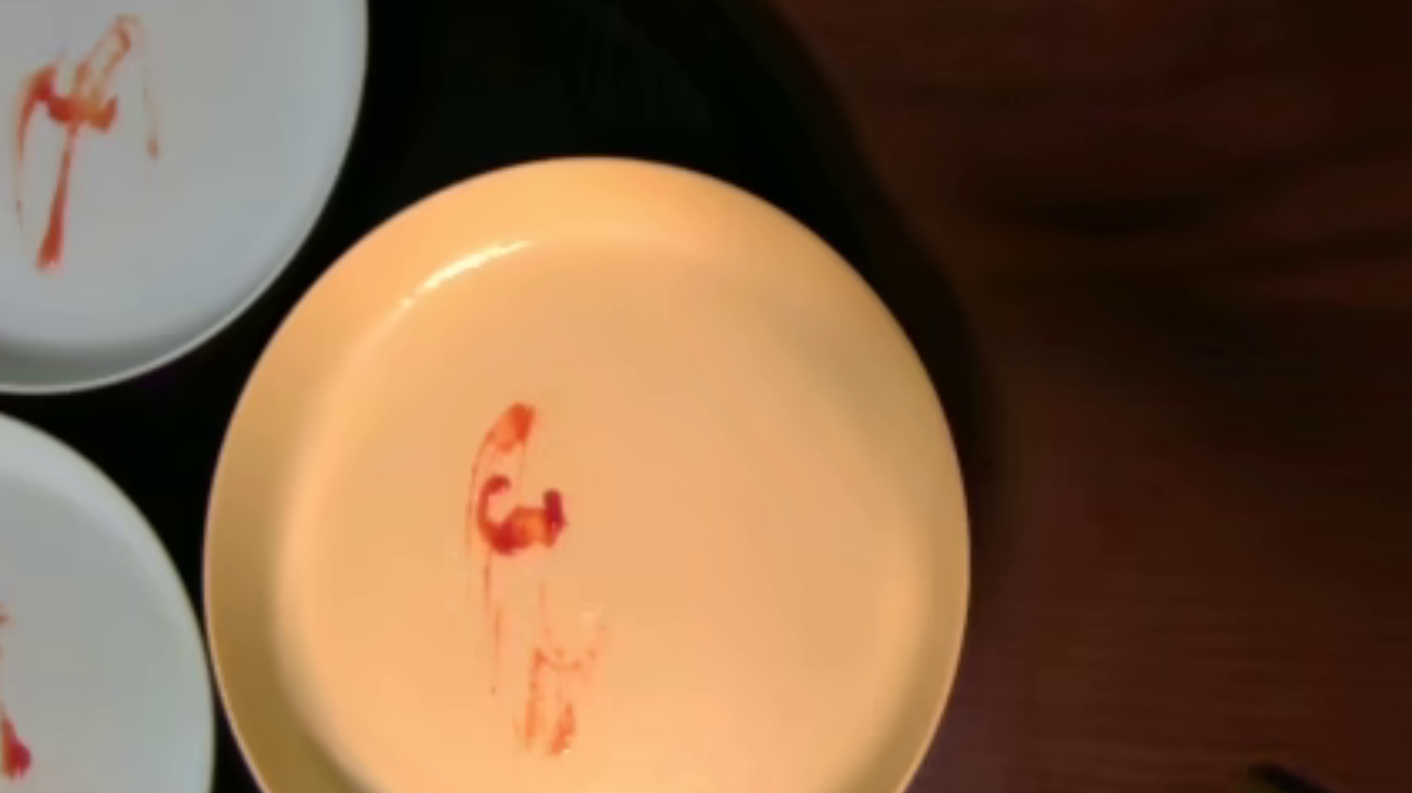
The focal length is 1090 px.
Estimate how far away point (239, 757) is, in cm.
28.2
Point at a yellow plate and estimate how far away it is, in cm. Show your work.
Position in the image: (593, 550)
Opposite edges: (209, 568), (968, 568)
Size in pixels = 968 - 209 = 759 px
Actual size ≈ 18.1 cm
Depth = focal length · actual size / size in pixels = 1090 · 18.1 / 759 = 26.0 cm
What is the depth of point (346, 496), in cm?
27.5
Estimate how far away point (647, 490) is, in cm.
26.0
